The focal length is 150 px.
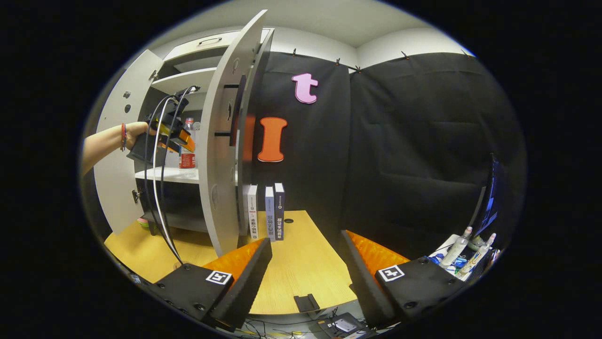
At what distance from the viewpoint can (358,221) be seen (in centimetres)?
99.2

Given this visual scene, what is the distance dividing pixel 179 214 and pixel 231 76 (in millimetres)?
667

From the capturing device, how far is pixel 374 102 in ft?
2.806

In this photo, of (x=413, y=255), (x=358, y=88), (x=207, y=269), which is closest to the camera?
(x=207, y=269)

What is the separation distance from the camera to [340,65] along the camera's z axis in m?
0.893

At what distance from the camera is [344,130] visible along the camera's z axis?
3.288 ft

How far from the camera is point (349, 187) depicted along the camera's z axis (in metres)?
1.059

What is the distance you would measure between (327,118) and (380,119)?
0.371m

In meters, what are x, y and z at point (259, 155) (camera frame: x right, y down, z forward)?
(-0.258, -0.128, 0.898)

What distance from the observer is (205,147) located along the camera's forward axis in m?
0.184

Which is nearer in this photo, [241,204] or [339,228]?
[241,204]

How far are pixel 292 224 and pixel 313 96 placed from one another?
0.963m

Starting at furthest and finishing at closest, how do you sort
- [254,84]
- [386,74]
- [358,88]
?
[358,88] → [386,74] → [254,84]

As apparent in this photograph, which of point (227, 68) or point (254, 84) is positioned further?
point (254, 84)

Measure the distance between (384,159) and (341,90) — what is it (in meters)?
0.655

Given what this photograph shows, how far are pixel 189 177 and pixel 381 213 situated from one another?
1.049 meters

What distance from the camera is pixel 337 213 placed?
112.5 centimetres

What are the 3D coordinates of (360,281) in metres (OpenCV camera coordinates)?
(0.039, 0.081, 0.068)

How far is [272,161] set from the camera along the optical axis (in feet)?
3.058

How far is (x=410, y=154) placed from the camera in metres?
0.699

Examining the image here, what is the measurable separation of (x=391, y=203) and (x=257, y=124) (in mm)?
1000

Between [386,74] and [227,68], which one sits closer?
[227,68]

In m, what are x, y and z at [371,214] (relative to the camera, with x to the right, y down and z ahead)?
(0.484, 0.319, 0.912)
